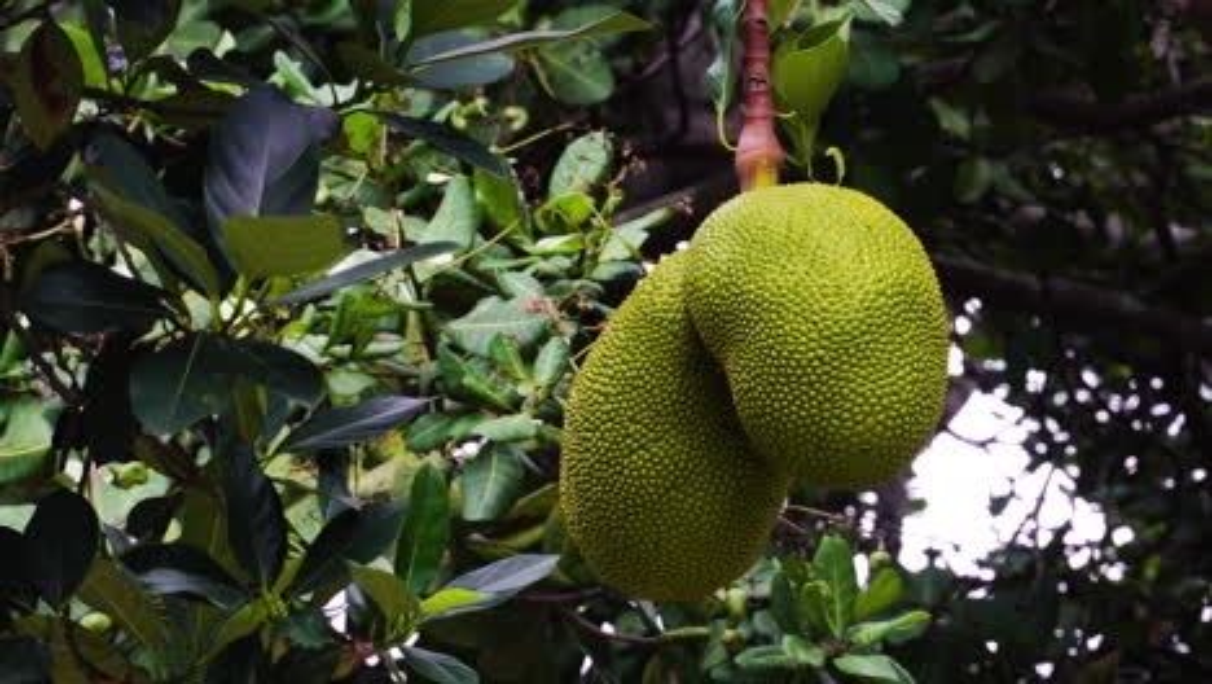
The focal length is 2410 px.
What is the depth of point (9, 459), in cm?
238.2
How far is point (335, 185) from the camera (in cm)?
278.9
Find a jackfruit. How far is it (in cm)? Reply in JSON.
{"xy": [661, 454], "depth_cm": 211.1}
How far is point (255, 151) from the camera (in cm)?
172.4
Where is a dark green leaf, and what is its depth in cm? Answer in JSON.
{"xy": [542, 37], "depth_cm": 178.7}
